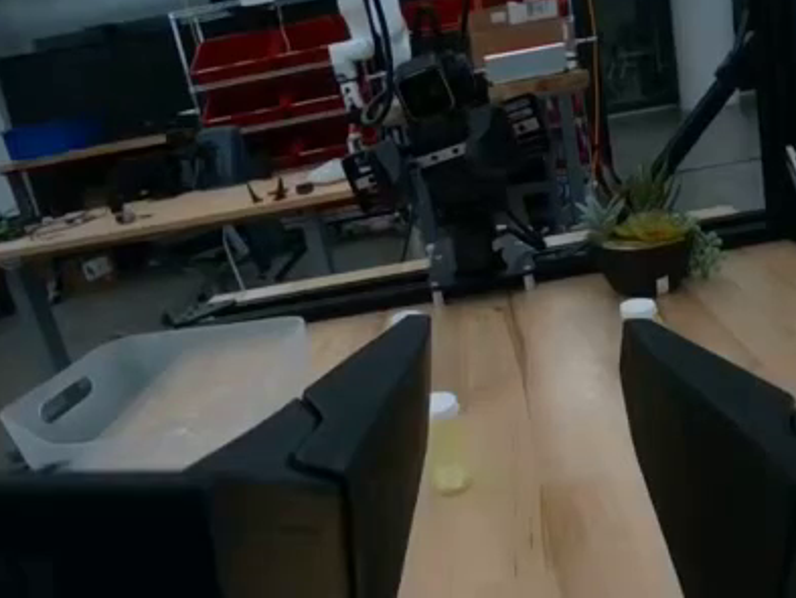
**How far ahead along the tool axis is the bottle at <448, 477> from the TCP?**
Around 238 mm.

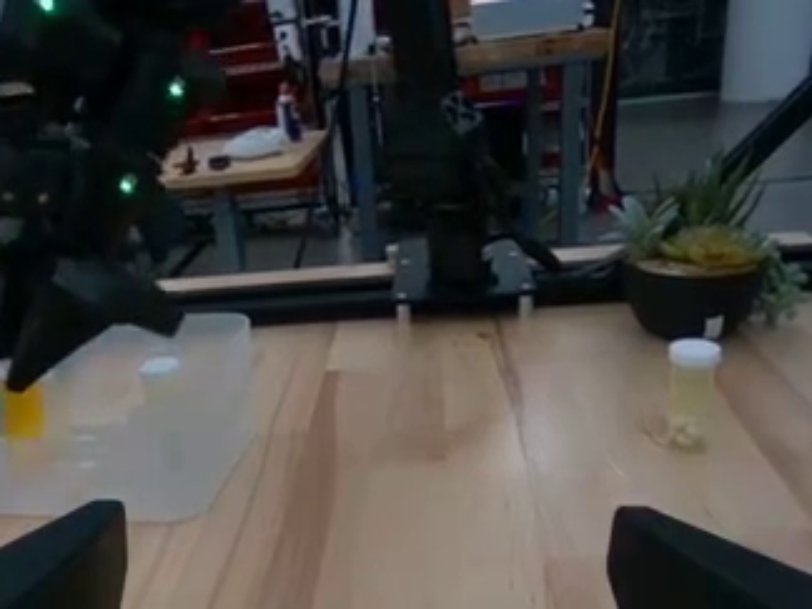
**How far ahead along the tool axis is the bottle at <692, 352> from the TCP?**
Around 345 mm.

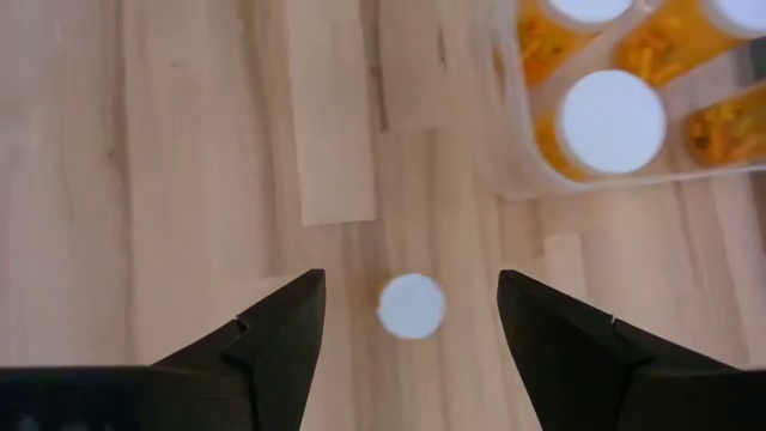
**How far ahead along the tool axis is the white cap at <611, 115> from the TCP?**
Around 74 mm.

